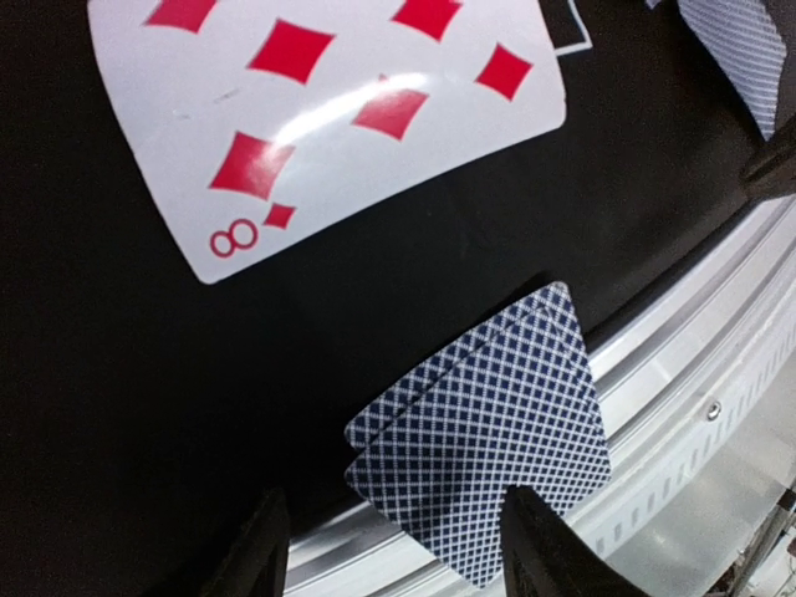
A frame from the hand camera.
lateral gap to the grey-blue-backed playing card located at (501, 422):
right 3 centimetres
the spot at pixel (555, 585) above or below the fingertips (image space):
below
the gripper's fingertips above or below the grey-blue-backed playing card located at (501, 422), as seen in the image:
below
